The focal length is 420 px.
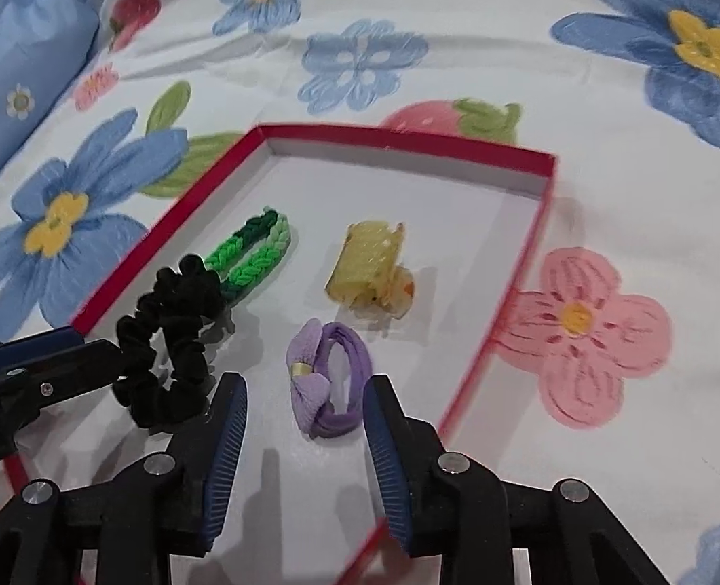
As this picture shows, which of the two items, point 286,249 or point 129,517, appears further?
point 286,249

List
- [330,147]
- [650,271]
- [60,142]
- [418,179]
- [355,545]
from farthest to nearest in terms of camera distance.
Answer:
[60,142]
[330,147]
[418,179]
[650,271]
[355,545]

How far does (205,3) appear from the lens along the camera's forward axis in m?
0.376

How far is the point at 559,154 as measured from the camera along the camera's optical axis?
207mm

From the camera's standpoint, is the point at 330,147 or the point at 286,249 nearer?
the point at 286,249

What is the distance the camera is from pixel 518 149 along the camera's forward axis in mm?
189

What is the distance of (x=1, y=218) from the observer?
1.119 feet

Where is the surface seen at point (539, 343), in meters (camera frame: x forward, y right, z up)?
(0.163, 0.075, -0.021)

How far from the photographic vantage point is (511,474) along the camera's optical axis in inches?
5.40

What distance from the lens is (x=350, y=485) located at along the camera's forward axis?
148mm

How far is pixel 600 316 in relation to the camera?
0.526 ft

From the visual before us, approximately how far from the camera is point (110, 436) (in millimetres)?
184

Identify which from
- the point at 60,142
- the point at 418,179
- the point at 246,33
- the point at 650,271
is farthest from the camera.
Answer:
the point at 60,142

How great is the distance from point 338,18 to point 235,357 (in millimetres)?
305

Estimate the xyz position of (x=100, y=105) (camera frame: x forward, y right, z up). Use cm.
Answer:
(39.4, -30.4, 22.6)

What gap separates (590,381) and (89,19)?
2.386 feet

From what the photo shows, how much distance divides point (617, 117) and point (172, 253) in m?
0.299

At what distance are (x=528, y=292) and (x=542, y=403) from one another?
0.051 m

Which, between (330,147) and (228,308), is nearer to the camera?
(228,308)

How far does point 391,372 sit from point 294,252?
0.094 m

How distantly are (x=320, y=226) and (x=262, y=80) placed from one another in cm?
18.9

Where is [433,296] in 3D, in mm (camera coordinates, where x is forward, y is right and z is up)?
(189, 33, -2)

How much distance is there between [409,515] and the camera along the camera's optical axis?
7.3cm
